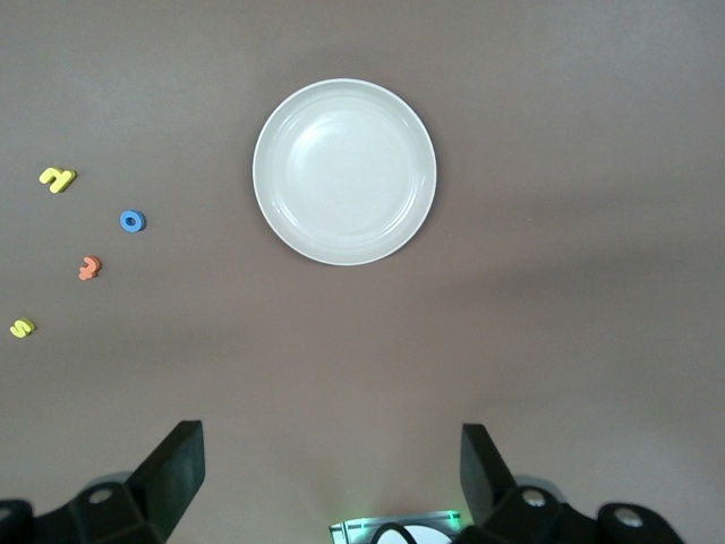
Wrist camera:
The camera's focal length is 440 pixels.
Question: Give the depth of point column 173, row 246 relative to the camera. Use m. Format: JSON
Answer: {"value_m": 0.523}

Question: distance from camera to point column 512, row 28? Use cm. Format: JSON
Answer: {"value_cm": 44.8}

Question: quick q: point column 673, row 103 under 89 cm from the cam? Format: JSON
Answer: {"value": true}

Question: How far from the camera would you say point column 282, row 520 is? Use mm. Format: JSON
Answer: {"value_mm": 658}

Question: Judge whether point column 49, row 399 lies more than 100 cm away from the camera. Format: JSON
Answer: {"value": false}

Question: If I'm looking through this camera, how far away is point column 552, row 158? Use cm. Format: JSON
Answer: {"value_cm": 48.7}

